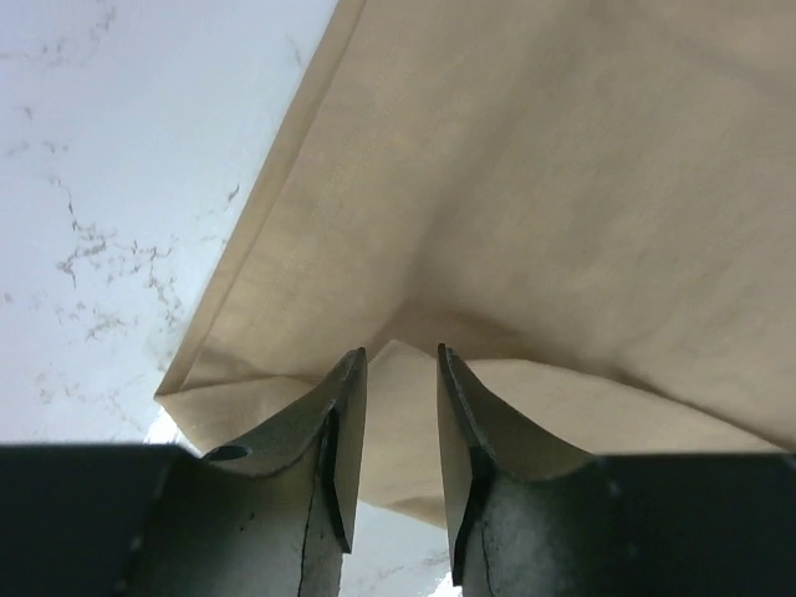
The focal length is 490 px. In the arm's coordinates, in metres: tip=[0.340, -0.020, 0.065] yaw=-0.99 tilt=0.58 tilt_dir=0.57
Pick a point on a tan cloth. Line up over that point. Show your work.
Tan cloth: pixel (535, 187)
Going straight down, the gripper lands at: (400, 309)
Error right in the picture ~ 0.051 m
Error up in the picture ~ 0.048 m
Picture right, in the arm's axes = (cos(yaw), sin(yaw)) = (cos(-0.99), sin(-0.99)) = (0.549, -0.836)
Picture up, in the arm's axes = (-sin(yaw), cos(yaw)) = (0.836, 0.549)
Move = error right * picture right + error up * picture up = 0.051 * (0.549, -0.836) + 0.048 * (0.836, 0.549) = (0.068, -0.016) m
Goal = tip + move = (0.340, -0.020) + (0.068, -0.016) = (0.408, -0.036) m
Length of the move = sqrt(0.068**2 + (-0.016)**2) = 0.070 m
Lined up to begin with (within 0.02 m)? 0.070 >= 0.02, so no
